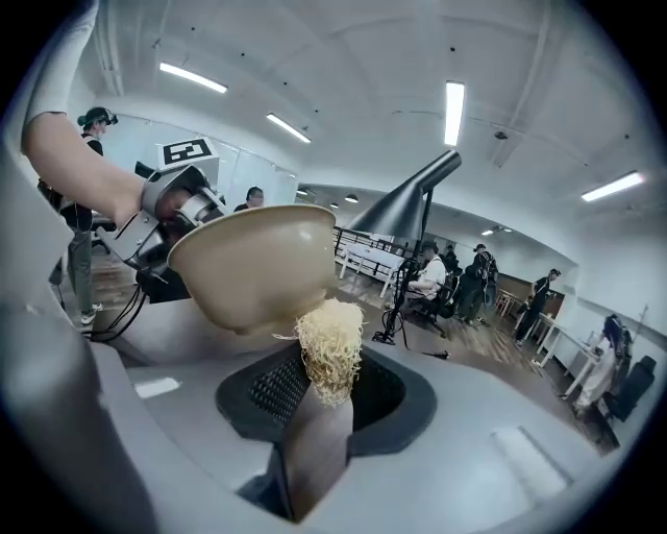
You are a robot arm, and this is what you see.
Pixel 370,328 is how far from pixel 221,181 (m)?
Approximately 4.237 metres.
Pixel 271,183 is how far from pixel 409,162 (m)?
Approximately 3.575 metres.
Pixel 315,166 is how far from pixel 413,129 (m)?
Approximately 2.737 metres.
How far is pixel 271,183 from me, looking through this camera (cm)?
It's roughly 405.3 centimetres from the lens.
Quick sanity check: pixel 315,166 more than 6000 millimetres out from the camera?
no
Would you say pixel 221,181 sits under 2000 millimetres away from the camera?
no
